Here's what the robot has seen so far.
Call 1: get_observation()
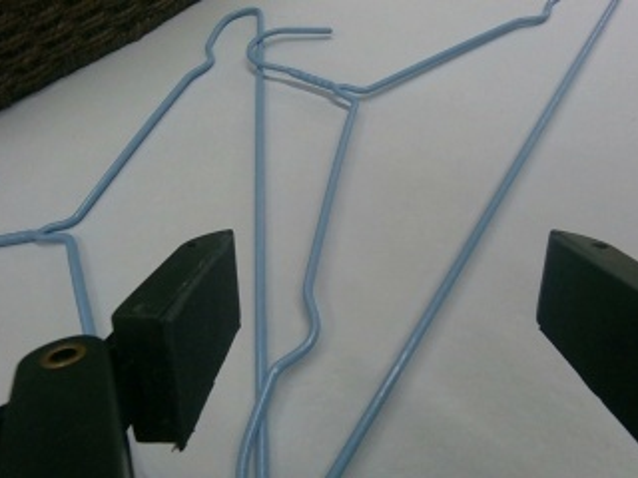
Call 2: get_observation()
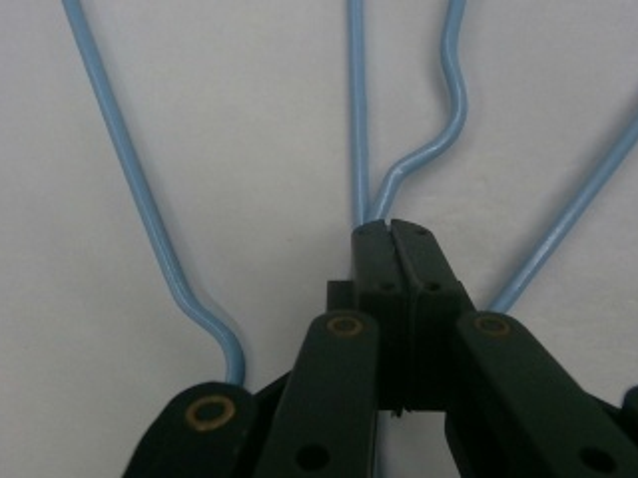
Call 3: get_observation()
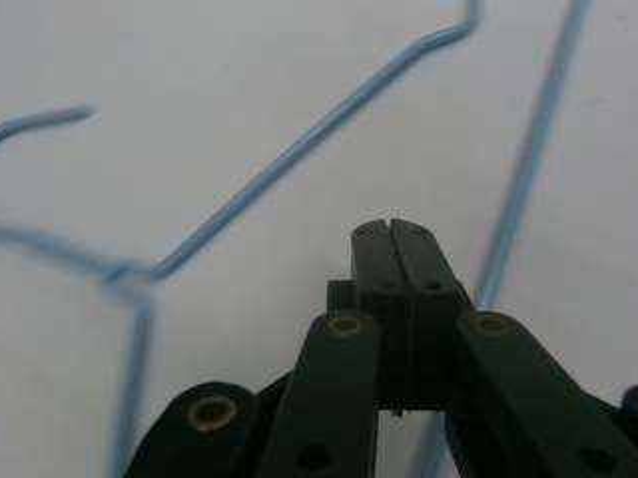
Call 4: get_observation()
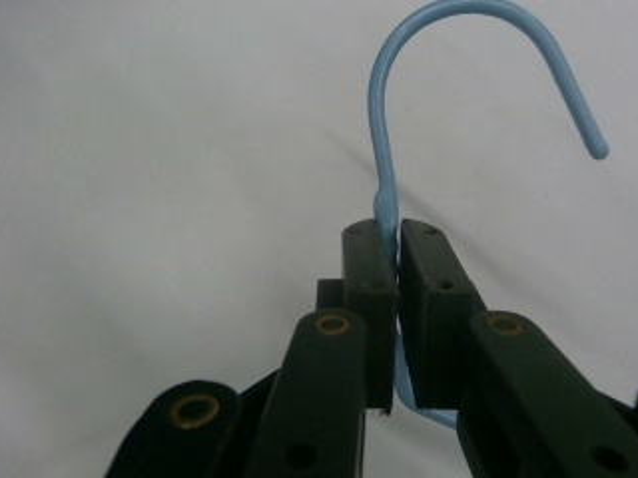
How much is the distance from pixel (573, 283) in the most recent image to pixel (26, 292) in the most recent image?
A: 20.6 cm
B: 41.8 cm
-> A
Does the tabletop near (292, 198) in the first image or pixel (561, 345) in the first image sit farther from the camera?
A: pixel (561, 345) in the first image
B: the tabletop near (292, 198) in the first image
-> B
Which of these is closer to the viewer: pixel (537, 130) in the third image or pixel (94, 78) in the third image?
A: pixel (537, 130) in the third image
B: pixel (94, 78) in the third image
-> A
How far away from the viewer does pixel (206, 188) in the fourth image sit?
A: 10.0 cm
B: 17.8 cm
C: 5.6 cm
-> B
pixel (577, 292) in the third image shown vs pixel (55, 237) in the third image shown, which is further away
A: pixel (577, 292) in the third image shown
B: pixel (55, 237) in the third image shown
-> B
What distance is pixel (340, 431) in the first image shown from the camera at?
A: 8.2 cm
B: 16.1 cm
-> B
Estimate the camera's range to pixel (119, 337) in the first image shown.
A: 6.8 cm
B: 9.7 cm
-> A
